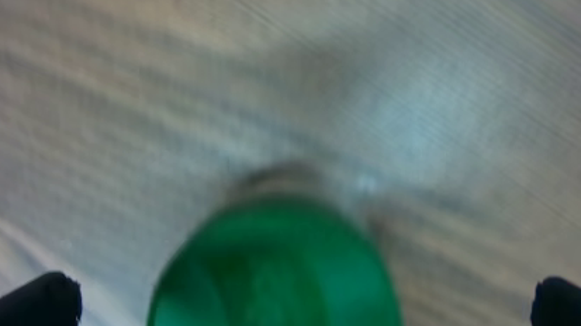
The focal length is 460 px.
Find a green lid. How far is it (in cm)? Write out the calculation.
Position in the image: (273, 315)
Endpoints: (155, 290), (393, 290)
Span in pixels = 393 - 155 = 238 px
Actual span ≈ 5.9 cm
Depth = focal length * actual span / span in pixels = 460 * 5.9 / 238 = 11.4 cm
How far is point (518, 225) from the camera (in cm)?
19.9
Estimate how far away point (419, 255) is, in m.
0.20
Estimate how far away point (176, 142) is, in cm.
19.8
